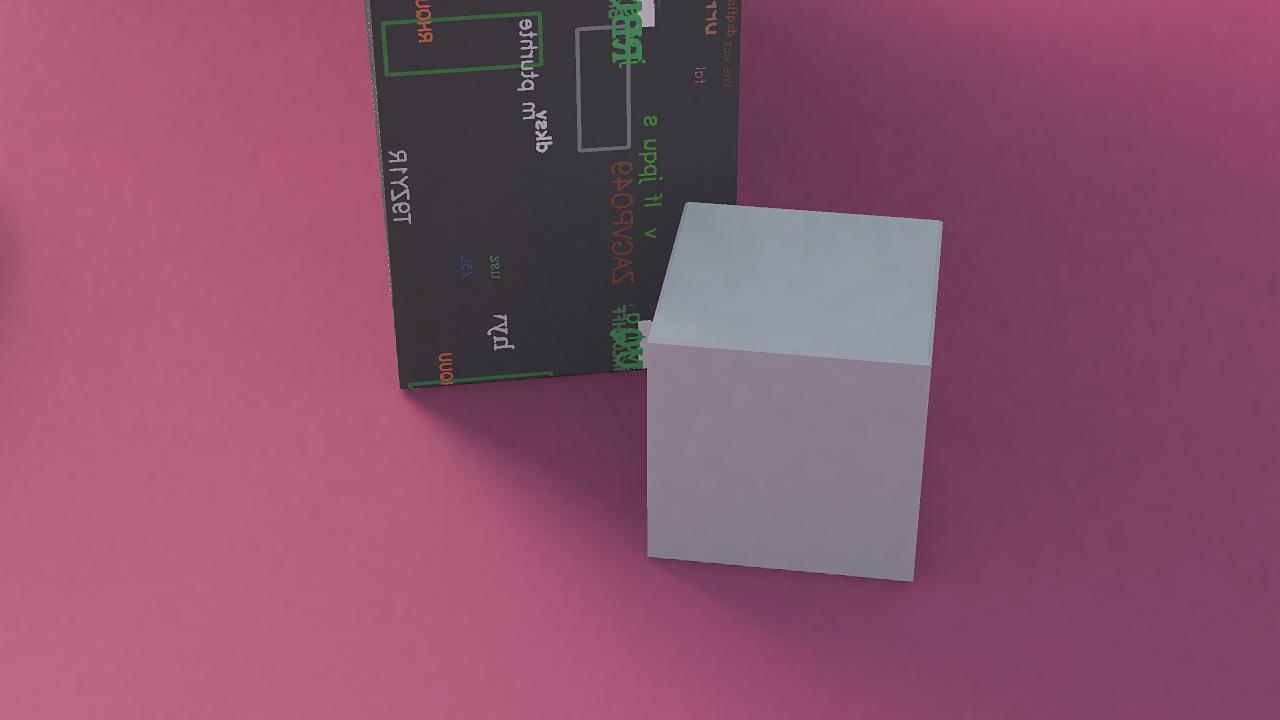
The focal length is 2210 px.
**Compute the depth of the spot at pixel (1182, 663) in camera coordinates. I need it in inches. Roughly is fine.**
about 11 in

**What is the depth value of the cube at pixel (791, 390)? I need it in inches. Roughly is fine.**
about 11 in

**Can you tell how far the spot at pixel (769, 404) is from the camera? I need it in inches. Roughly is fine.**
about 11 in

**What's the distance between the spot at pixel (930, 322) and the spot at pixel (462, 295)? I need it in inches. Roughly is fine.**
about 3 in

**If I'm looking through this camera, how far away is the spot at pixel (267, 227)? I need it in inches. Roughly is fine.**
about 15 in

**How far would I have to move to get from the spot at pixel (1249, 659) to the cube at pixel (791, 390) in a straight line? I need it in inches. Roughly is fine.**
about 3 in

